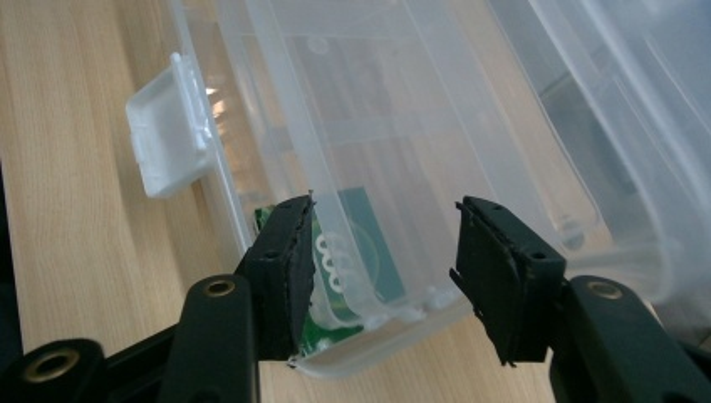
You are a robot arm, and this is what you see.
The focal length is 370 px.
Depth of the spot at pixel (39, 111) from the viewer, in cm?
Around 24.8 centimeters
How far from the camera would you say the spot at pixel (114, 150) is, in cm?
Around 26.0 centimeters
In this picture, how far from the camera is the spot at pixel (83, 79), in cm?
Around 26.9 centimeters
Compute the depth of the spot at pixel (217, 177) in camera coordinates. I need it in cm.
Around 18.9 centimeters
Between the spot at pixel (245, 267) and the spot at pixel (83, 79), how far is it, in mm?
Around 286 millimeters
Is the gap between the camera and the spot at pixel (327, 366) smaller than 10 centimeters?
No
